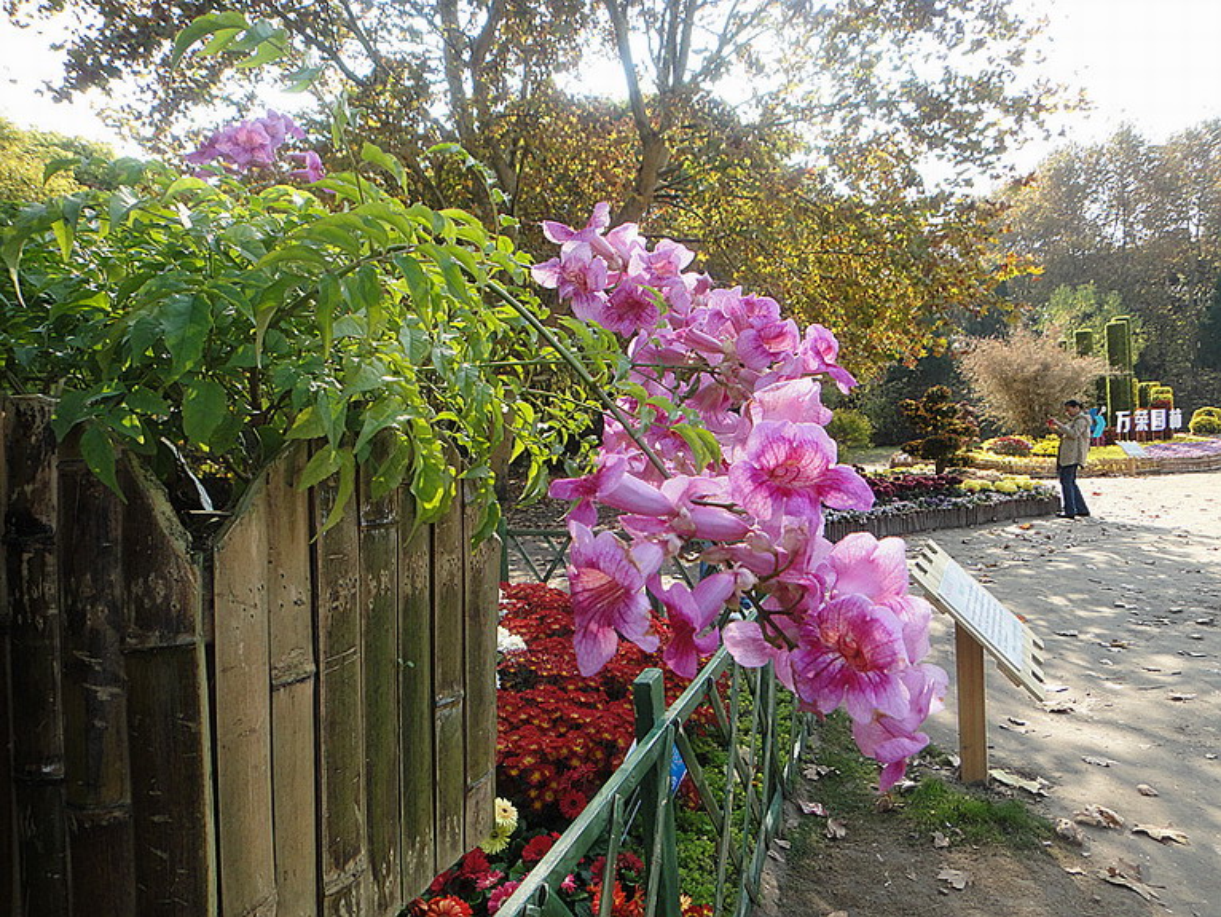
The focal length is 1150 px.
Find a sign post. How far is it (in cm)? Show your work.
Position in the image: (973, 646)
Edges: (931, 541), (985, 780)
Span in pixels = √((985 − 931)² + (780 − 541)²) = 245 px
Actual span ≈ 66.8 cm
Depth = focal length × actual span / span in pixels = 1150 × 66.8 / 245 = 313.6 cm
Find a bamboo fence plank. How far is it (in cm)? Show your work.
Position in the image: (415, 700)
Edges: (405, 499), (418, 892)
Span in pixels = √((418 − 405)² + (892 − 499)²) = 393 px
Actual span ≈ 56.1 cm
Depth = focal length × actual span / span in pixels = 1150 × 56.1 / 393 = 164.2 cm
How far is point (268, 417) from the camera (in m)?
1.444
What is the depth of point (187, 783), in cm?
138.2
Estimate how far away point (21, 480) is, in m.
1.364
